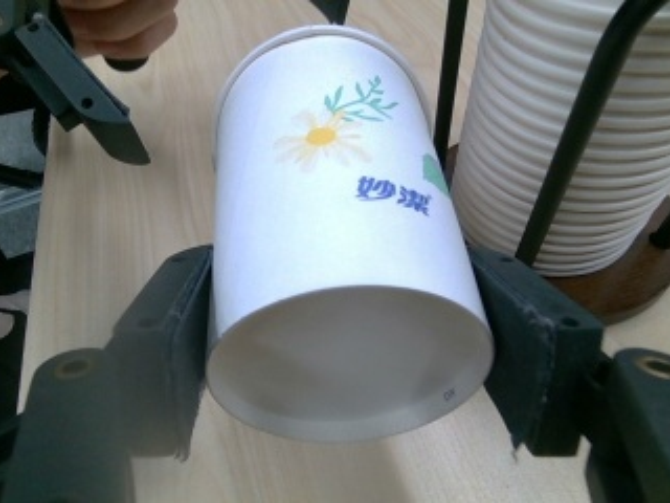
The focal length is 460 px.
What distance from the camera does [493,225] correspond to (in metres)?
0.173

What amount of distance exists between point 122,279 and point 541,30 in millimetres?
190

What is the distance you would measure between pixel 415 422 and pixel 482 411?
8.8 centimetres

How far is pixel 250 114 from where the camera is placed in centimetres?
9.0

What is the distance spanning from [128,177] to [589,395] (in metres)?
0.249

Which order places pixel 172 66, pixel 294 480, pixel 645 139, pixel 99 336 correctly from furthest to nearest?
pixel 172 66, pixel 99 336, pixel 294 480, pixel 645 139

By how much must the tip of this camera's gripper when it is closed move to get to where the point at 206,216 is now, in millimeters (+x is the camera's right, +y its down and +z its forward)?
(-66, -24, 117)

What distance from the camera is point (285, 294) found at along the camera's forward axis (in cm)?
6.0

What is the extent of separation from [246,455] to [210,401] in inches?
1.01

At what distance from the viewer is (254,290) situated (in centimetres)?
6.3

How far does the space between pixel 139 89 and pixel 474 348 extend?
31.0cm

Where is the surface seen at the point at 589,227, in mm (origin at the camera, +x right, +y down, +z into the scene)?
(85, -8, 159)

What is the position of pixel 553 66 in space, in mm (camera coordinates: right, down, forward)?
(56, -48, 122)

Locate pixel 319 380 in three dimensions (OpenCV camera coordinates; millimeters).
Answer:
(-3, 21, 76)

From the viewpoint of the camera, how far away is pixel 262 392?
0.077 m

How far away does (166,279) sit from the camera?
0.239ft

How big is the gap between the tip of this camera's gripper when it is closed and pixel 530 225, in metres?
0.071

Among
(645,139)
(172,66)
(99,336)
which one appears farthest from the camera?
(172,66)

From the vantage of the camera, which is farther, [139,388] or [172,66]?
[172,66]

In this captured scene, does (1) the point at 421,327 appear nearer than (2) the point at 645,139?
Yes

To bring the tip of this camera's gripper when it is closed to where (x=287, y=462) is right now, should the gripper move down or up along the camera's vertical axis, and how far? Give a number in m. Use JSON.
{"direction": "down", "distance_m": 0.067}

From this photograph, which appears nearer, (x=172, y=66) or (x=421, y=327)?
(x=421, y=327)

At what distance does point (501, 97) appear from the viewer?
143 mm

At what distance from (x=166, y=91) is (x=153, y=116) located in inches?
1.11

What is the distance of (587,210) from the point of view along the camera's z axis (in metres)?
0.152

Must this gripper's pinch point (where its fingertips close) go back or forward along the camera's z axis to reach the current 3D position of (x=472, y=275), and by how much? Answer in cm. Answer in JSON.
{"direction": "back", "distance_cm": 3.6}

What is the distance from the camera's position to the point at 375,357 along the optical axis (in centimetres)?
7.2
